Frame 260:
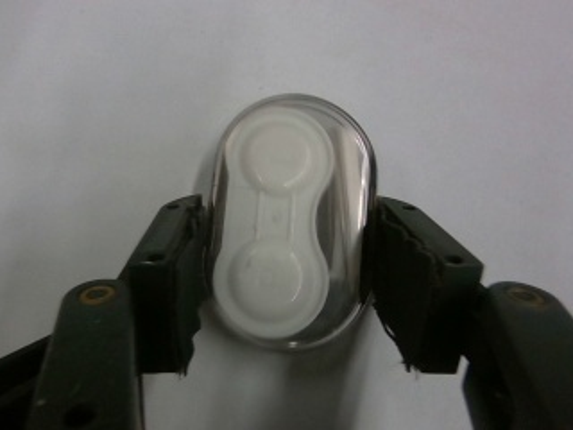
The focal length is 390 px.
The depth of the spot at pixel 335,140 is 10.0 cm.
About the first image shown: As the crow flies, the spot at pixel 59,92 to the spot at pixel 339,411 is 12.1 cm.
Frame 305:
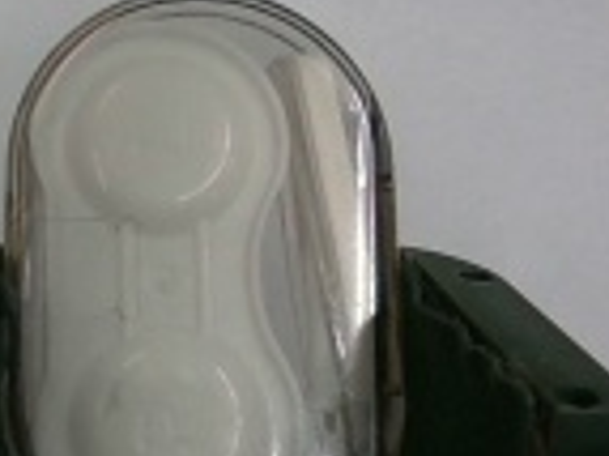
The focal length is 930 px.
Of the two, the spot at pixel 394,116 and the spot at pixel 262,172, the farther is the spot at pixel 394,116.
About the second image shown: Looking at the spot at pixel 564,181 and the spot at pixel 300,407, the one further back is the spot at pixel 564,181.
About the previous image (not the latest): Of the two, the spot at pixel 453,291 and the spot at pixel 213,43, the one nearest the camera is the spot at pixel 453,291.
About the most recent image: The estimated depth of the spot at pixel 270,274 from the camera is 8.4 cm.
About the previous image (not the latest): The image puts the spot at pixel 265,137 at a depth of 9.7 cm.
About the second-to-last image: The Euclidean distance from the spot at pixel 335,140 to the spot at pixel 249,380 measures 6.6 cm.
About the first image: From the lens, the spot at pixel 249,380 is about 10.2 cm away.
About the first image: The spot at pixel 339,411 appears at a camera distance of 10.4 cm.
